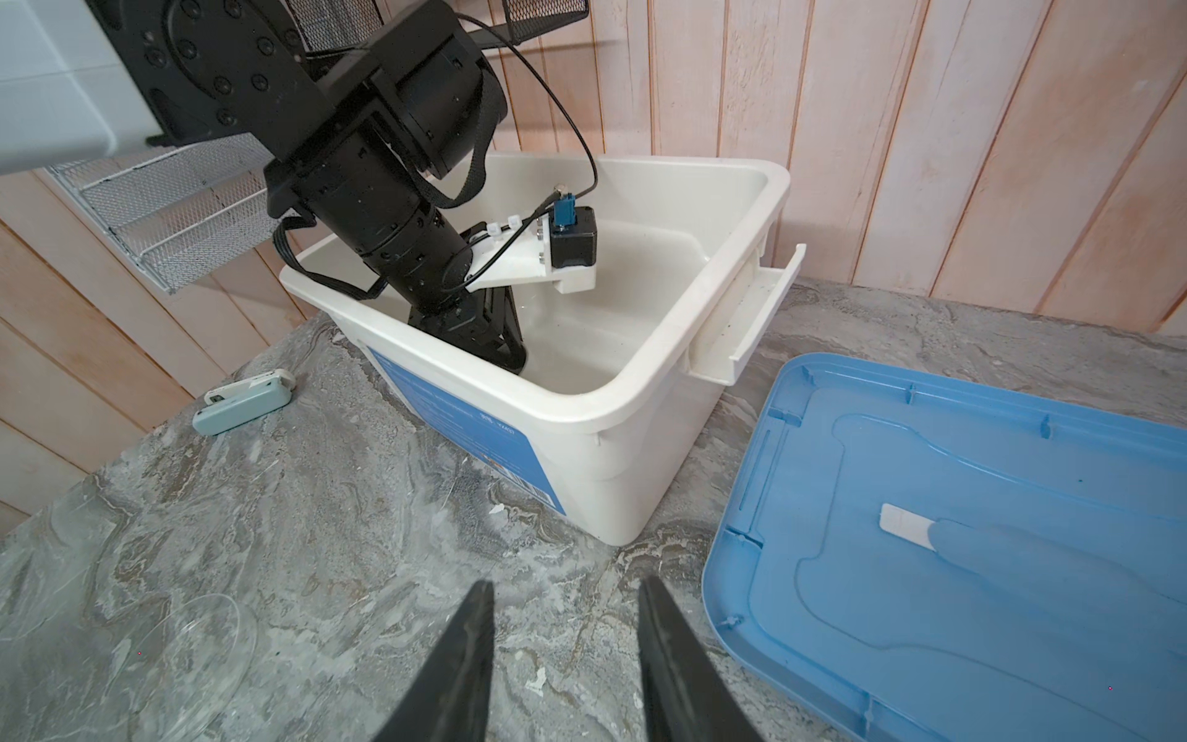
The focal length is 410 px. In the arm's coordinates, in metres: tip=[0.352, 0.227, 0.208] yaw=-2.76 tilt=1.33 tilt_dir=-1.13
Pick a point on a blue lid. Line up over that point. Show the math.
Blue lid: at (974, 611)
Going straight down, the gripper lands: below the picture
Gap right in the picture ≈ 0.190 m
Gap up in the picture ≈ 0.049 m
Picture right, in the arm's axes = (cos(yaw), sin(yaw)) = (cos(-2.76), sin(-2.76)) = (-0.928, -0.372)
Picture up, in the arm's axes = (-sin(yaw), cos(yaw)) = (0.372, -0.928)
Move = gap right × picture right + gap up × picture up = 0.190 × (-0.928, -0.372) + 0.049 × (0.372, -0.928) = (-0.158, -0.116) m
Goal = tip + move = (0.352, 0.227) + (-0.158, -0.116) = (0.194, 0.111) m
Distance to move = √((-0.158)² + (-0.116)²) = 0.196 m
Lined up before the move (within 0.02 m)? 0.196 ≥ 0.02, so no
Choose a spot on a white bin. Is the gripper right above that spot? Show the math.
White bin: at (587, 428)
Going straight down, the gripper lands: below the picture
Gap right in the picture ≈ 0.005 m
Gap up in the picture ≈ 0.070 m
Picture right, in the arm's axes = (cos(yaw), sin(yaw)) = (cos(-2.76), sin(-2.76)) = (-0.928, -0.372)
Picture up, in the arm's axes = (-sin(yaw), cos(yaw)) = (0.372, -0.928)
Move = gap right × picture right + gap up × picture up = 0.005 × (-0.928, -0.372) + 0.070 × (0.372, -0.928) = (0.021, -0.067) m
Goal = tip + move = (0.352, 0.227) + (0.021, -0.067) = (0.373, 0.160) m
Distance to move = √(0.021² + (-0.067)²) = 0.070 m
Lined up (within 0.02 m)? 0.070 ≥ 0.02, so no
